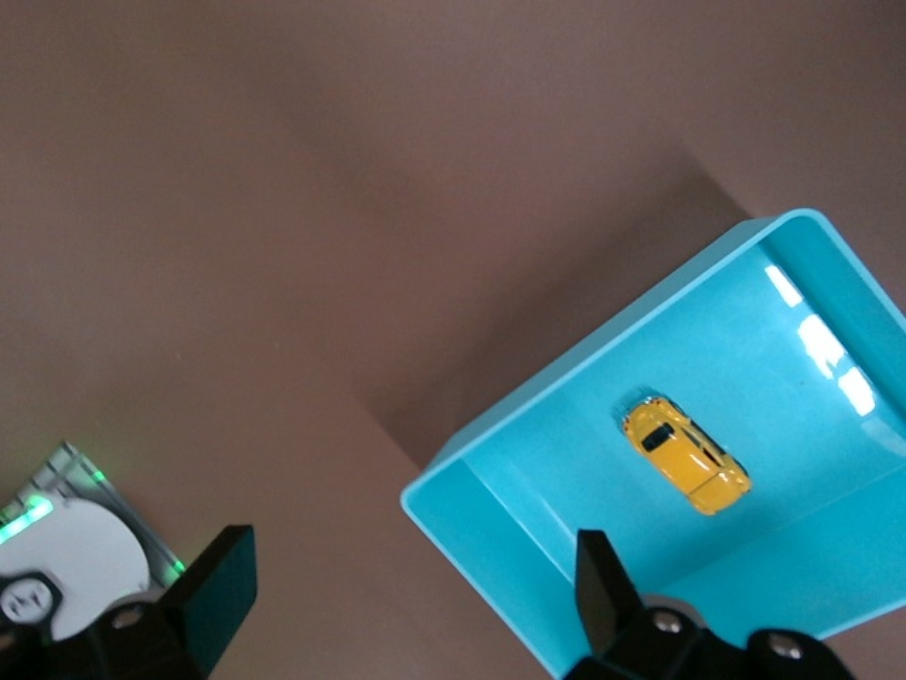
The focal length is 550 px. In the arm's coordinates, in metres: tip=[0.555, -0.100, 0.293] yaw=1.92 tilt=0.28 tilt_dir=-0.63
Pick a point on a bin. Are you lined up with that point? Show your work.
Bin: at (496, 526)
Spot straight below the gripper: (523, 320)
Gap right in the picture ≈ -0.016 m
Gap up in the picture ≈ -0.173 m
Picture right, in the arm's axes = (cos(yaw), sin(yaw)) = (cos(1.92), sin(1.92)) = (-0.342, 0.940)
Picture up, in the arm's axes = (-sin(yaw), cos(yaw)) = (-0.940, -0.342)
Move = gap right · picture right + gap up · picture up = -0.016 · (-0.342, 0.940) + (-0.173) · (-0.940, -0.342) = (0.168, 0.044) m
Goal = tip + move = (0.555, -0.100) + (0.168, 0.044) = (0.723, -0.056) m
Distance to move = √(0.168² + 0.044²) = 0.174 m
Lined up (within 0.02 m)? 0.174 ≥ 0.02, so no
